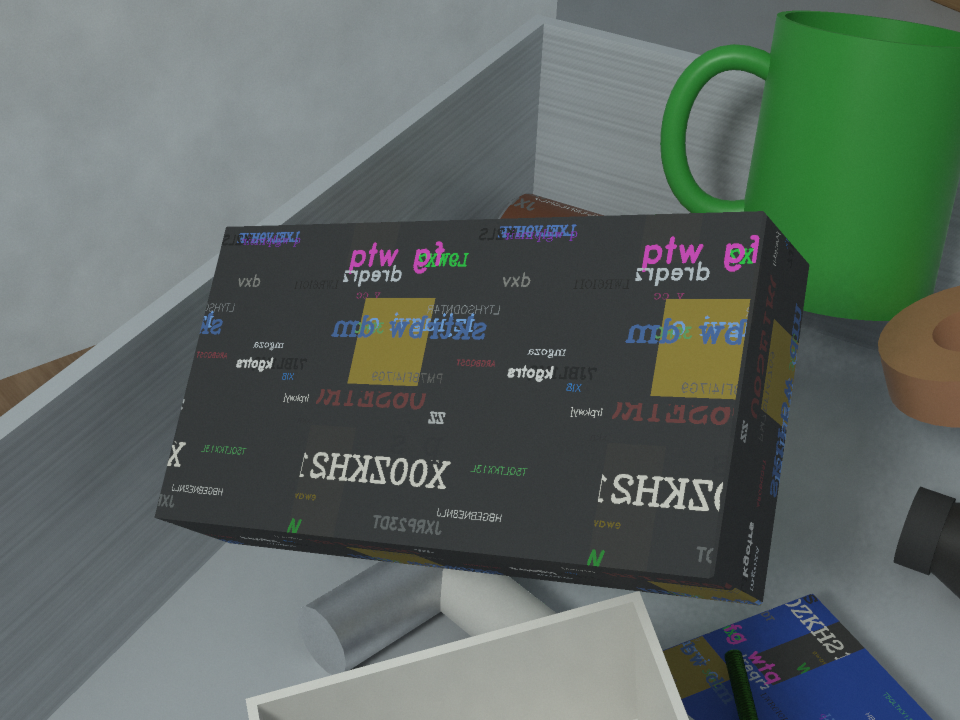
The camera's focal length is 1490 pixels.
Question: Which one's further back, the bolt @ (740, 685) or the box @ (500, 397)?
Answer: The bolt

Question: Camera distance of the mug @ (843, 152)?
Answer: About 54.0 centimetres

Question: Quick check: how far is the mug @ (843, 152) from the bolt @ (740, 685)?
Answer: About 19.6 centimetres

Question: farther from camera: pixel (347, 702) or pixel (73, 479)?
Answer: Pixel (73, 479)

